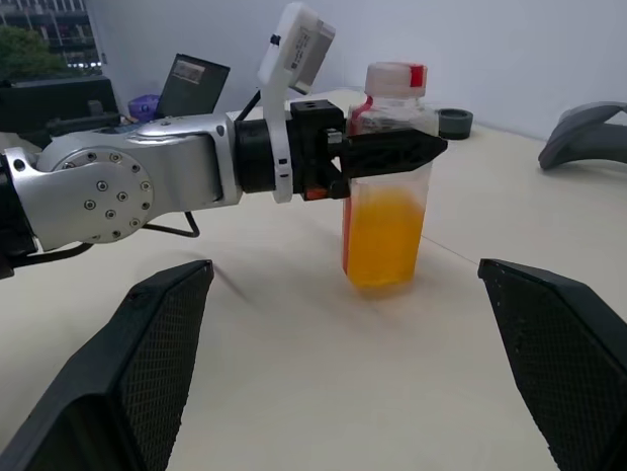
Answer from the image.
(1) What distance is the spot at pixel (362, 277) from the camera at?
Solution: I'd say 334 mm.
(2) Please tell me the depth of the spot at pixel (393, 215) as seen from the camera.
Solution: It's roughly 298 mm from the lens.
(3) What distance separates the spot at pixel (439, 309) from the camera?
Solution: It's 315 mm away.
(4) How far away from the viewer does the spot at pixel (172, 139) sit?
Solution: It's roughly 238 mm from the lens.
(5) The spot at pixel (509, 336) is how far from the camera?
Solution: Roughly 91 mm.
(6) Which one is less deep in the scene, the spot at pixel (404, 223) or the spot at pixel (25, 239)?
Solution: The spot at pixel (25, 239) is closer.
